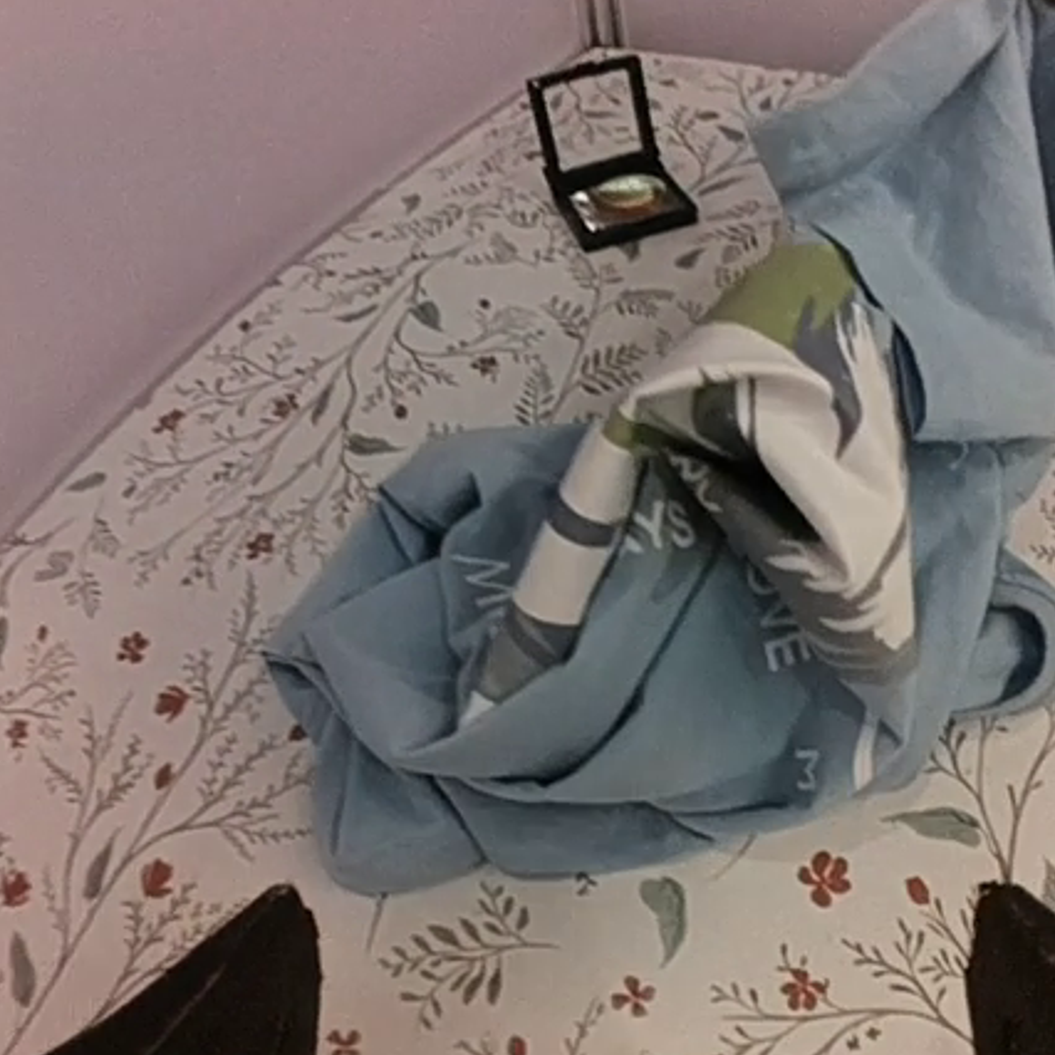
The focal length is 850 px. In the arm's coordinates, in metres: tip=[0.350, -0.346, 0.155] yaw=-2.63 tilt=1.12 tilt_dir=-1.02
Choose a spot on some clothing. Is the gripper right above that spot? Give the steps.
Clothing: pixel (645, 635)
Spot straight below the gripper: (694, 1023)
Offset right in the image ≈ -0.006 m
Offset up in the image ≈ 0.087 m
Image right, in the arm's axes = (cos(yaw), sin(yaw)) = (cos(-2.63), sin(-2.63)) = (-0.872, -0.490)
Image up, in the arm's axes = (-sin(yaw), cos(yaw)) = (0.490, -0.872)
Move = offset right * image right + offset up * image up = -0.006 * (-0.872, -0.490) + 0.087 * (0.490, -0.872) = (0.048, -0.073) m
Target = tip + move = (0.350, -0.346) + (0.048, -0.073) = (0.398, -0.419) m
Distance to move = sqrt(0.048^2 + (-0.073)^2) = 0.087 m
Lined up (within 0.02 m)? 0.087 >= 0.02, so no
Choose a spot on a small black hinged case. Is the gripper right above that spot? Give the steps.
Small black hinged case: pixel (625, 199)
Spot straight below the gripper: (694, 1023)
Offset right in the image ≈ -0.023 m
Offset up in the image ≈ 0.416 m
Image right, in the arm's axes = (cos(yaw), sin(yaw)) = (cos(-2.63), sin(-2.63)) = (-0.872, -0.490)
Image up, in the arm's axes = (-sin(yaw), cos(yaw)) = (0.490, -0.872)
Move = offset right * image right + offset up * image up = -0.023 * (-0.872, -0.490) + 0.416 * (0.490, -0.872) = (0.224, -0.351) m
Target = tip + move = (0.350, -0.346) + (0.224, -0.351) = (0.574, -0.697) m
Distance to move = sqrt(0.224^2 + (-0.351)^2) = 0.416 m
Lined up (within 0.02 m)? 0.416 >= 0.02, so no
